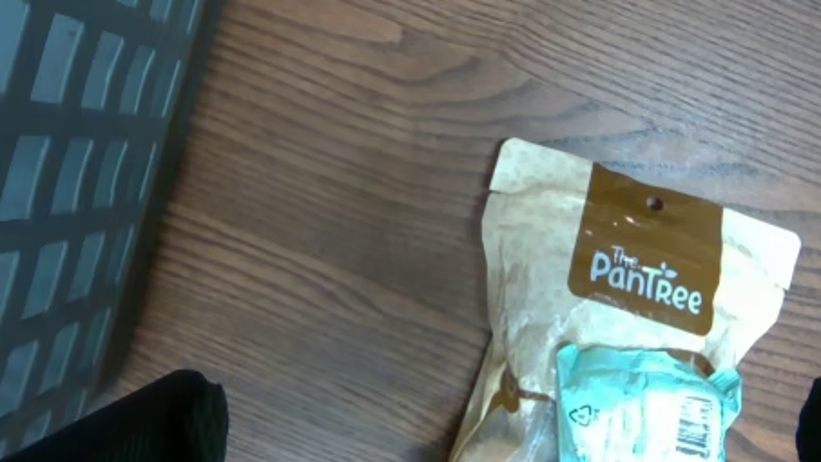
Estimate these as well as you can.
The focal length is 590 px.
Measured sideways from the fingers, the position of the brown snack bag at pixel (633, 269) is fifty-nine millimetres to the right.
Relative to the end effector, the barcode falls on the right.
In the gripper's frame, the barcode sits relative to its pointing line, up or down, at one hundred eighteen millimetres down.
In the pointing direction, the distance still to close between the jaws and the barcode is ninety-nine millimetres.
